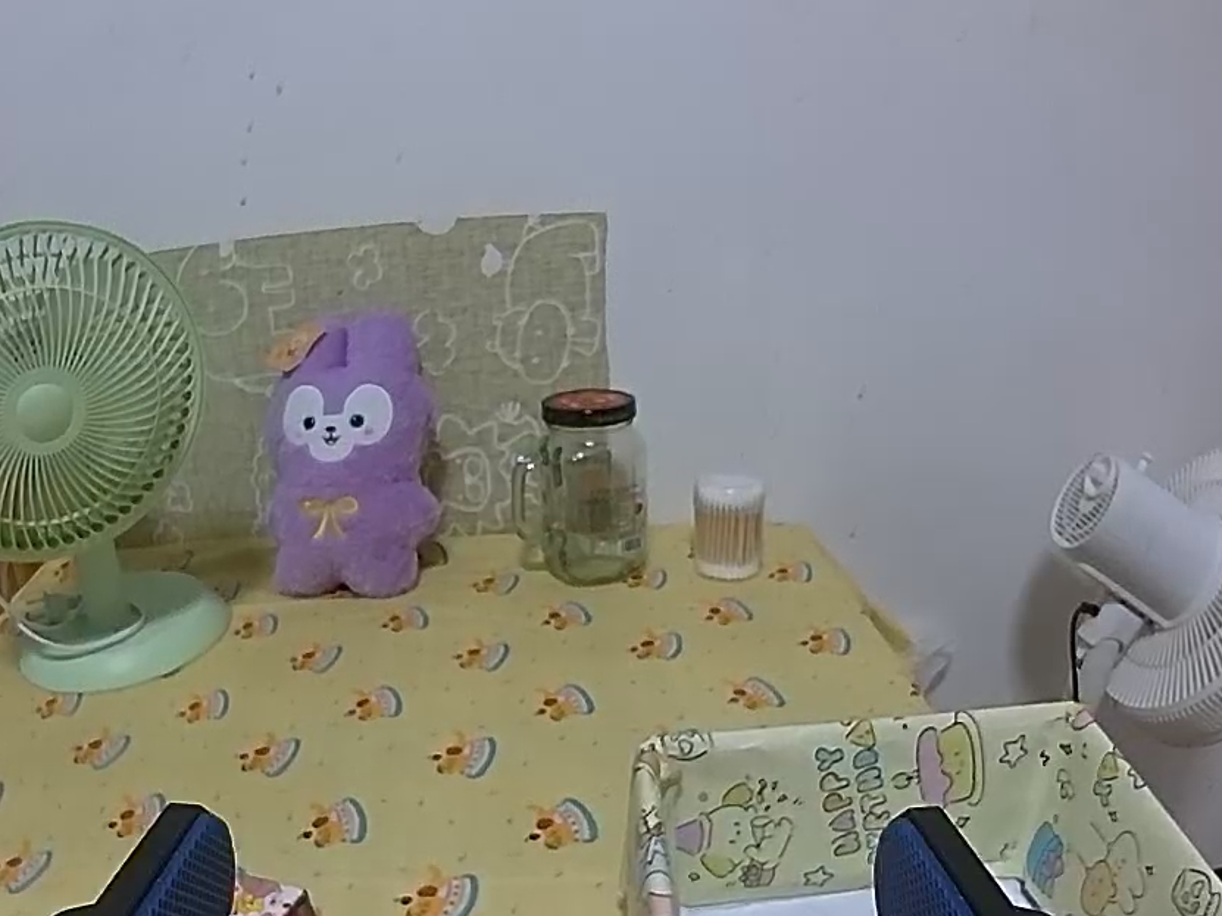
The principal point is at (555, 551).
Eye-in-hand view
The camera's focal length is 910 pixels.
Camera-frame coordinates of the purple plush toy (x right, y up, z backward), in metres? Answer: [-0.156, 0.120, -0.683]
